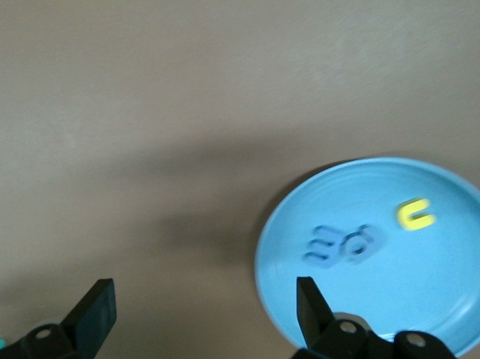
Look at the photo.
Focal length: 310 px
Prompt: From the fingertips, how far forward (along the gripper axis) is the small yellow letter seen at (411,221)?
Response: I'd say 9.2 cm.

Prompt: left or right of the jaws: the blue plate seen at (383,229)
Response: Easy: right.

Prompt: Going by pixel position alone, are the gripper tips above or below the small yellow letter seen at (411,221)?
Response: The gripper tips appear below the small yellow letter seen at (411,221) in the image.

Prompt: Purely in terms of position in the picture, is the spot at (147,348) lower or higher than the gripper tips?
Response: In the picture, the spot at (147,348) appears lower than the gripper tips.

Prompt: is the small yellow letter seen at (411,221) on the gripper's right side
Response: Yes.

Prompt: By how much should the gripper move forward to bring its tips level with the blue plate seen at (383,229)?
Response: Approx. 10.2 cm.

